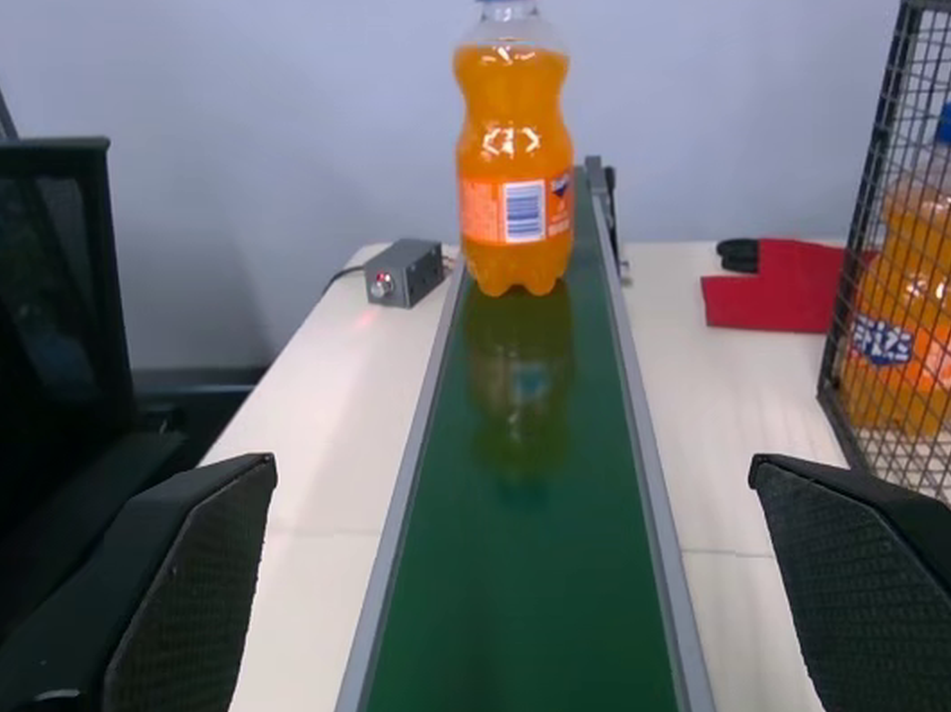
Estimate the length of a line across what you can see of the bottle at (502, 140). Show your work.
Physical span ≈ 5.9 cm
Edges: (457, 141), (569, 139)
Span in the image = √((569 − 457)² + (141 − 139)²) = 112 px
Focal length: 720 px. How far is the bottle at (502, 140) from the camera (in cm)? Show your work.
Distance = focal length × physical span ÷ span in the image = 720 × 5.9 ÷ 112 = 37.9 cm
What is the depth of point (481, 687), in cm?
18.1
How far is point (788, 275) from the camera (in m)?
0.552
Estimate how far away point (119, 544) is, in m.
0.070
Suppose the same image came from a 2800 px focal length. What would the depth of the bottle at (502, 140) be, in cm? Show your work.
Distance = focal length × physical span ÷ span in the image = 2800 × 5.9 ÷ 112 = 147.5 cm
